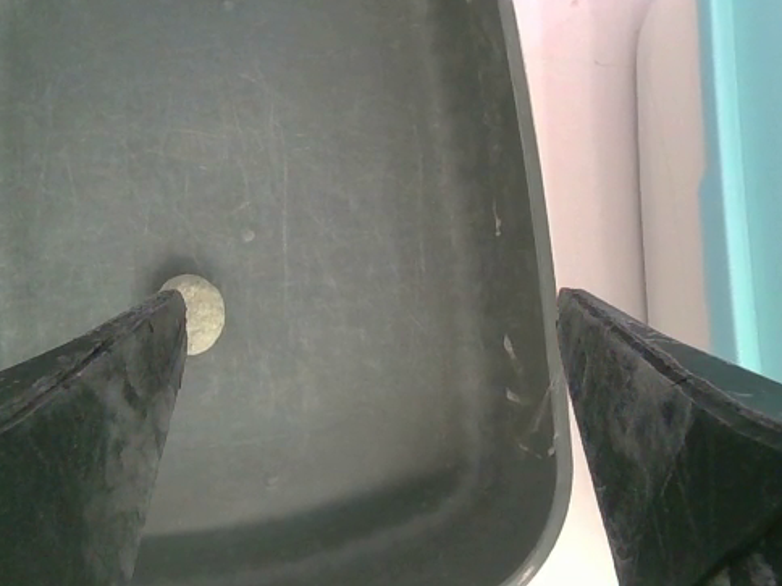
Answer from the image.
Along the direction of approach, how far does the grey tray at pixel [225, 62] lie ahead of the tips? ~18 cm.
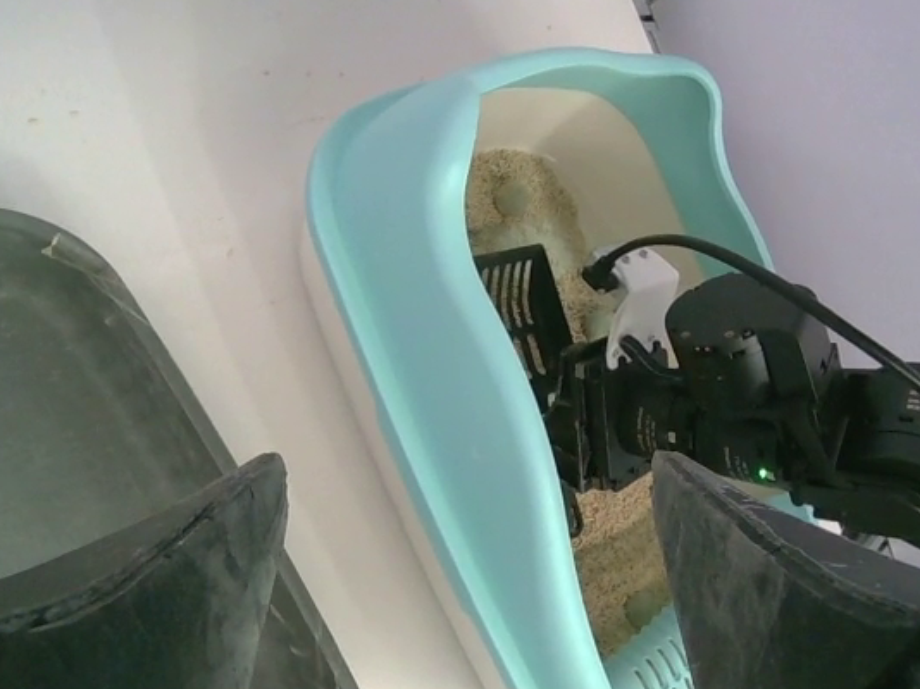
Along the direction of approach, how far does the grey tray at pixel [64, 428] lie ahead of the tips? ~12 cm.
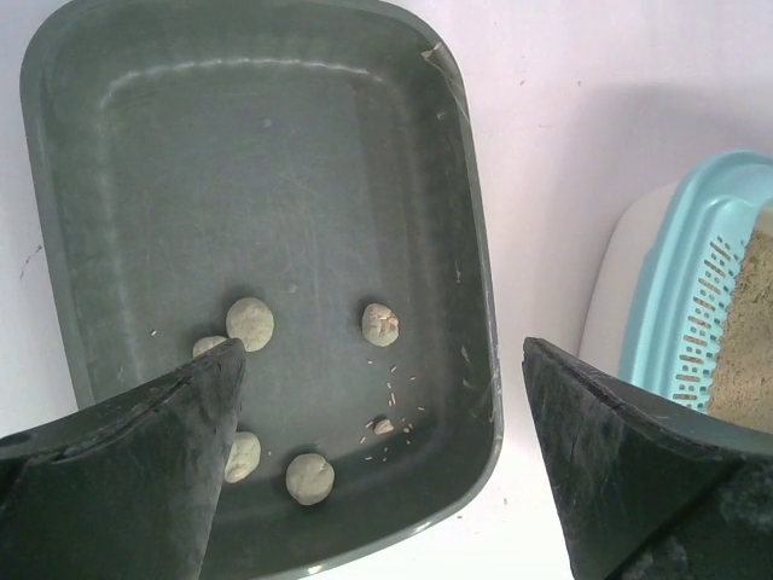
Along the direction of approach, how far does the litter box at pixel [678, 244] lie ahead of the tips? ~17 cm.
